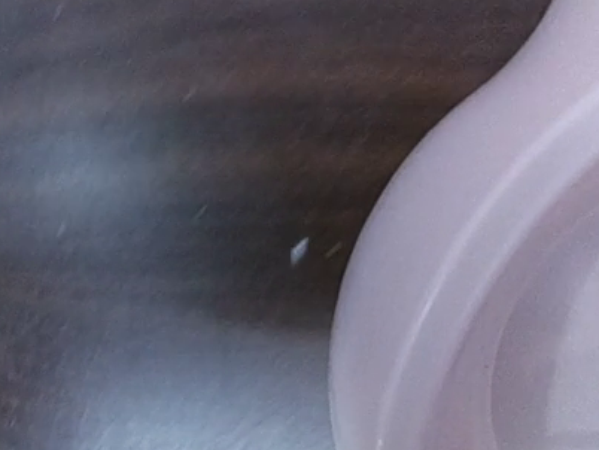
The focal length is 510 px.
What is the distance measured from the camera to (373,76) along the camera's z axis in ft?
0.40

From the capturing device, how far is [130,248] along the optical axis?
137 mm

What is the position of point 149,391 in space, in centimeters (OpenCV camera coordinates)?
(-4.4, 4.9, 14.0)

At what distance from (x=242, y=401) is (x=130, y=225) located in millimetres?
58

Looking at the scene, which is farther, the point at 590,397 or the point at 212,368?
the point at 212,368

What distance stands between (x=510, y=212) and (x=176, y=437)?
0.12 m

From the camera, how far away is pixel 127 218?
13.7cm

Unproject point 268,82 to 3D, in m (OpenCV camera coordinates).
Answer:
(-0.008, -0.036, 0.126)

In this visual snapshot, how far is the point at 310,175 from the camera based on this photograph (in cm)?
12.5

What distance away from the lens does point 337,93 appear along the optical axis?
0.12 m

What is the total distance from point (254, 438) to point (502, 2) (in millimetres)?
134

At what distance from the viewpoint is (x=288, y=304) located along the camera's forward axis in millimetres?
129

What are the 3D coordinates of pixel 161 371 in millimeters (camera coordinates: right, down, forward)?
(-40, 42, 138)

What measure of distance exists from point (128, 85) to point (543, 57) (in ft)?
0.35

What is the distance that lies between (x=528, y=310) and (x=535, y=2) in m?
0.08

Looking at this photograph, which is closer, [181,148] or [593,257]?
[593,257]

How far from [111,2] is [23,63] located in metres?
0.04

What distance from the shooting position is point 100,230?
0.14 meters

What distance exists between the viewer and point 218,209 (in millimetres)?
131

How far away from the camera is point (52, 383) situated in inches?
5.82

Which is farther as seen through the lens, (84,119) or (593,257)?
(84,119)
